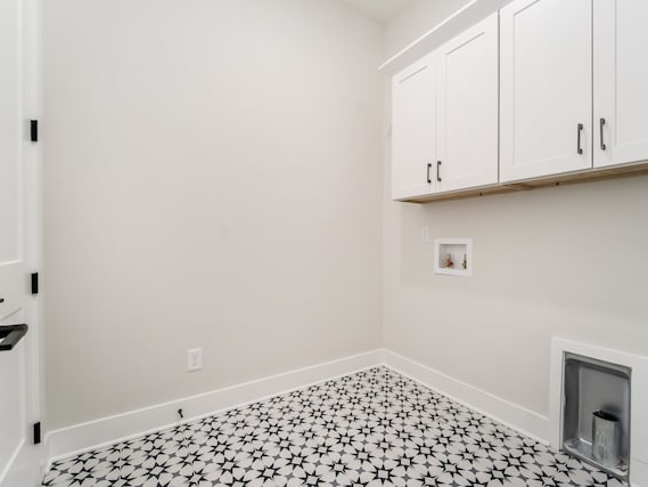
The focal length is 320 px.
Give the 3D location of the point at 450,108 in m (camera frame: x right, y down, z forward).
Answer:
(0.78, -0.83, 1.96)

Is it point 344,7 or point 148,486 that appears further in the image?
point 344,7

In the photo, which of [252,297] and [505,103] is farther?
[252,297]

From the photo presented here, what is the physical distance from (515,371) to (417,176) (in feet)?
4.43

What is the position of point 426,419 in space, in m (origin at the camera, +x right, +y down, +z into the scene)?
(0.63, 1.08, 1.97)

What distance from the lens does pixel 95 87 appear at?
5.77 ft

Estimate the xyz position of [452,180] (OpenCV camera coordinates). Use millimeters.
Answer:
(787, -382, 1948)

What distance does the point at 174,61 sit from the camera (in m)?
1.96

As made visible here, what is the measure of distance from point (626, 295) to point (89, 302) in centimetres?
269

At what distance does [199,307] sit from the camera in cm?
206

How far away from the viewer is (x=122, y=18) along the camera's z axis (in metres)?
1.81

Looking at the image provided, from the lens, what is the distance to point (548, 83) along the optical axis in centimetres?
149

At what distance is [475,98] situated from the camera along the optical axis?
182 centimetres

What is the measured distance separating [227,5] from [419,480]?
2933 mm

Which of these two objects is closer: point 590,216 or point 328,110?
point 590,216

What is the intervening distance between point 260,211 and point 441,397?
1823 mm

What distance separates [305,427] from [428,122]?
6.71 ft

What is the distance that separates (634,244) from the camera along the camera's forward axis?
144 cm

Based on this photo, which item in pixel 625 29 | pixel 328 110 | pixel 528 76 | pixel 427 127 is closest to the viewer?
pixel 625 29

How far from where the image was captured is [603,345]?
155 centimetres

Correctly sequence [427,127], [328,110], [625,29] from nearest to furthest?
[625,29] < [427,127] < [328,110]

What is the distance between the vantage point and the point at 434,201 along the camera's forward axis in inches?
93.6

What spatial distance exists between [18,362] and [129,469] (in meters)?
0.71
